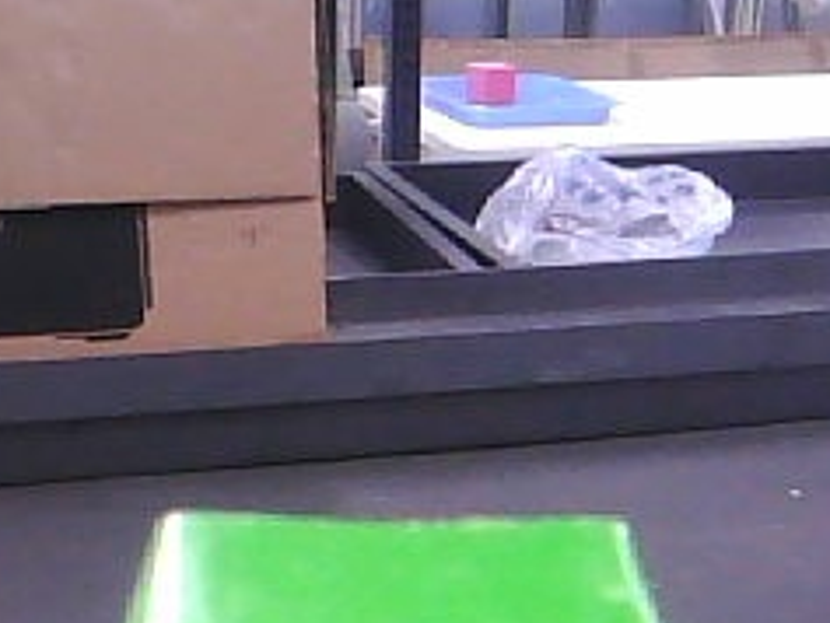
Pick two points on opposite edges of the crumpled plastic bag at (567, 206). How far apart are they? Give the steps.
Actual span ≈ 26.4 cm
Opposite edges: (480, 212), (728, 197)
Span in the image = √((728 - 480)² + (212 - 197)²) = 248 px
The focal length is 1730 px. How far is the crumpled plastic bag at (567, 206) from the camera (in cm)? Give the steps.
Depth = focal length × actual span / span in the image = 1730 × 26.4 / 248 = 184.2 cm
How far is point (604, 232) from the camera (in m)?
1.78
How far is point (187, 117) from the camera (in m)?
0.97
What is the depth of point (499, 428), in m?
1.05
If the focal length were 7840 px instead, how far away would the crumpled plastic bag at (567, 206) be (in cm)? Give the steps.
Depth = focal length × actual span / span in the image = 7840 × 26.4 / 248 = 834.6 cm
